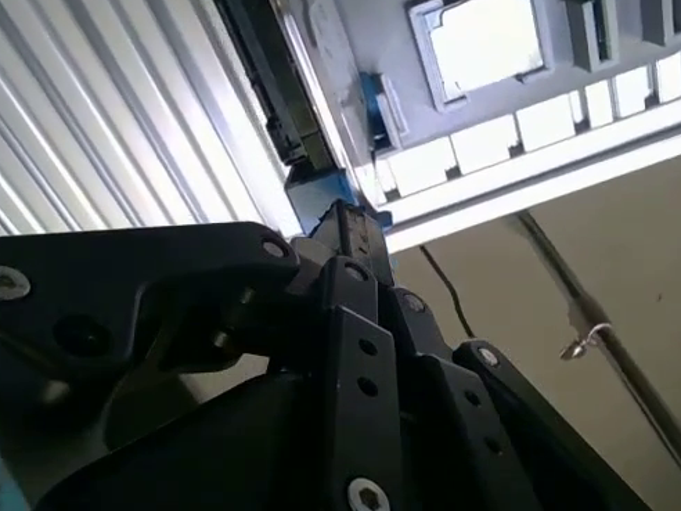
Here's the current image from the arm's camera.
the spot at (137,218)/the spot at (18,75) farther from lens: The spot at (137,218)
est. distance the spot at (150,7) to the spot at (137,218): 5.3 in
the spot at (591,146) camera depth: 13.2 in
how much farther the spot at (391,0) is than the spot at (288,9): 5.2 in
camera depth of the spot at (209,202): 14.1 in
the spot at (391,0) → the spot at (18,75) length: 8.5 in
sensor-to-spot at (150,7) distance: 11.6 in
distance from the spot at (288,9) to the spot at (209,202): 8.8 in
